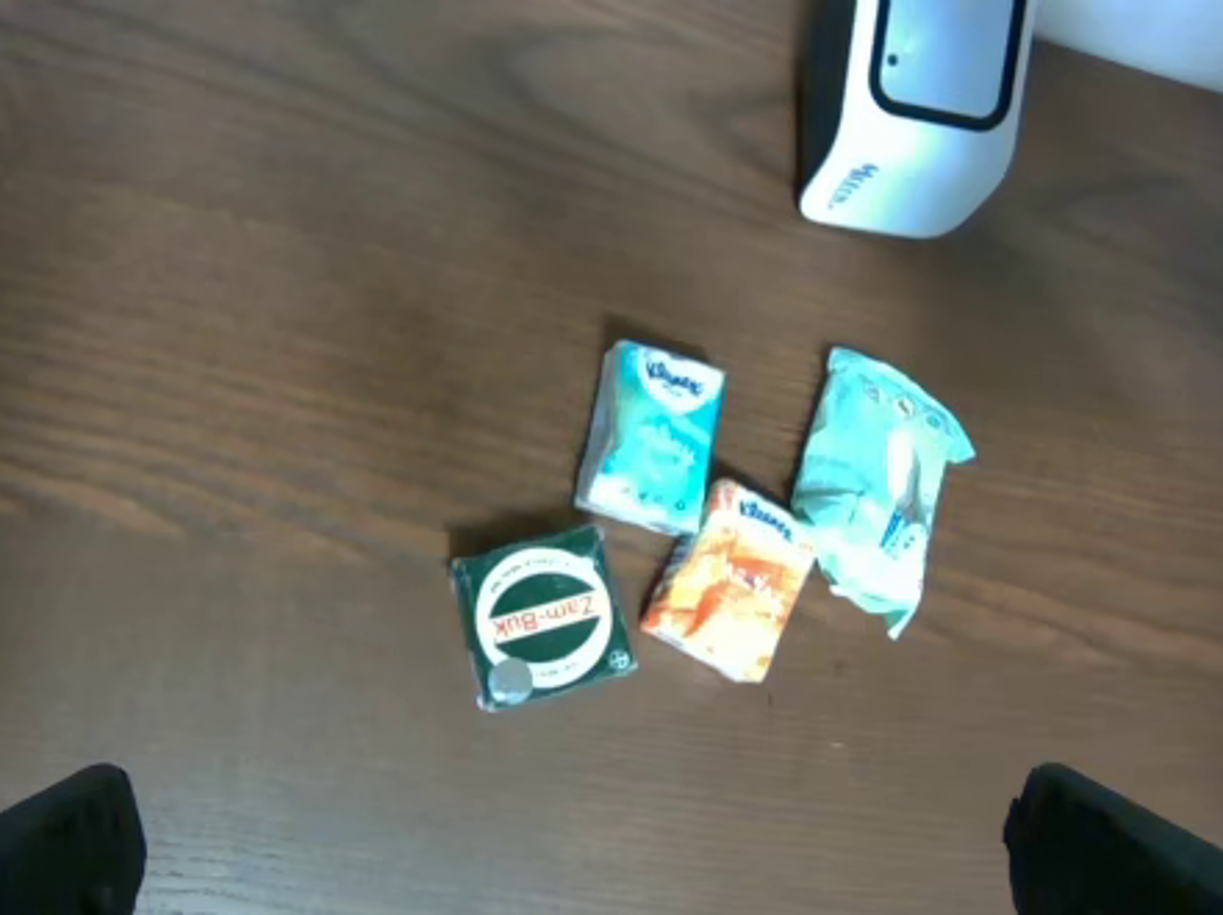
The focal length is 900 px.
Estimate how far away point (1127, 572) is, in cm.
45.8
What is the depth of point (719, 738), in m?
0.394
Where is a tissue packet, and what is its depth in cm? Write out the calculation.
Pixel: (883, 442)
Opposite edges: (802, 467), (932, 516)
Span in pixels = sqrt((932 - 802)^2 + (516 - 467)^2) = 139 px
Actual span: about 6.0 cm
Depth = focal length * actual span / span in pixels = 900 * 6.0 / 139 = 38.8 cm
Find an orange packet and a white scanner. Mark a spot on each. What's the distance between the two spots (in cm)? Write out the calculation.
Orange packet: at (736, 572), depth: about 37.6 cm
White scanner: at (913, 65), depth: about 40.1 cm
Difference across the image: about 24.1 cm
Depth difference = 40.1 - 37.6 = 2.5 cm
Straight-line distance = sqrt(difference across the image^2 + depth difference^2) = sqrt(24.1^2 + 2.5^2) = 24.2 cm
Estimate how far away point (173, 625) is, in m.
0.354
